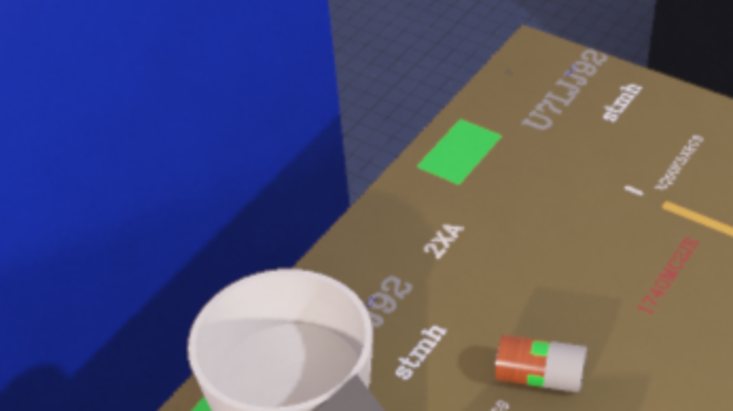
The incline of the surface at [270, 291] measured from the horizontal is 85 deg.
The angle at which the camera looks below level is 45 deg.
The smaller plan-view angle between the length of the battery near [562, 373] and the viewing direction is 72 deg.
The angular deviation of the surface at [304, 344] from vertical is 90 deg.
